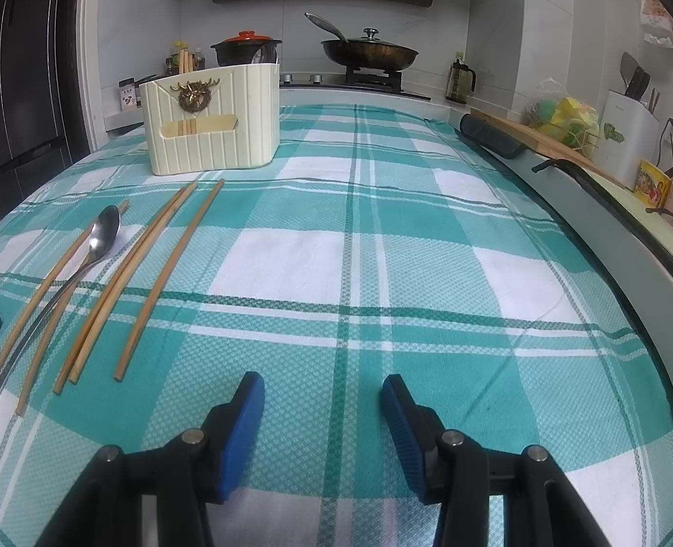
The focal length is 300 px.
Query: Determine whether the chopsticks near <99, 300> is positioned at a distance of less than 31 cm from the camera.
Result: Yep
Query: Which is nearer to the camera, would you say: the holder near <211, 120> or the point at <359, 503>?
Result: point at <359, 503>
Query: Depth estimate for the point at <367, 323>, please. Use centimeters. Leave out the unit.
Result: 15.2
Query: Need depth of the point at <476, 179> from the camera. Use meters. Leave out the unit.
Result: 0.355
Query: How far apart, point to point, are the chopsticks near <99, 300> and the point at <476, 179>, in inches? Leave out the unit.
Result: 16.6
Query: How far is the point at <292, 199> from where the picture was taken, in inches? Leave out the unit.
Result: 10.1
